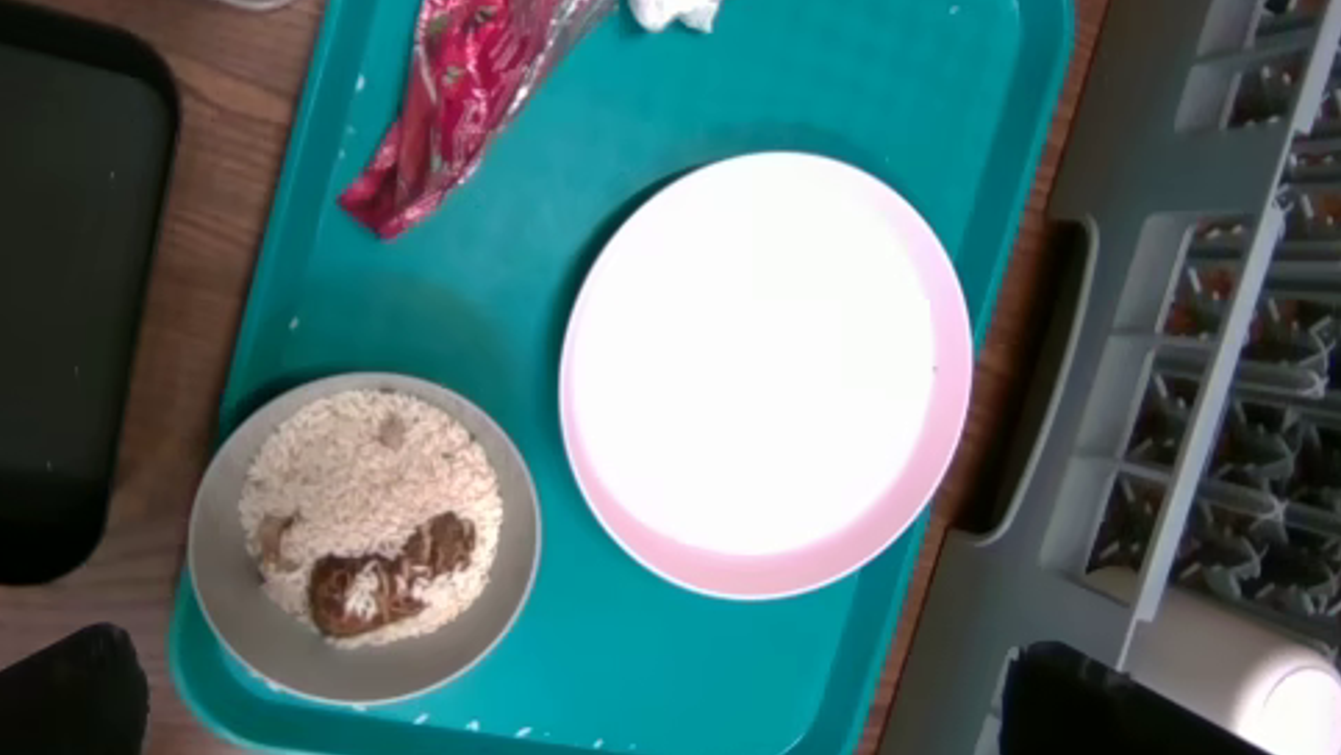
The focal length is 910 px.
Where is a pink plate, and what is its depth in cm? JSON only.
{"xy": [770, 326], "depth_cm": 38.7}
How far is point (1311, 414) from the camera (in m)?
0.45
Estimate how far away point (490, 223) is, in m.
0.36
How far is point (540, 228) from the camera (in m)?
0.36
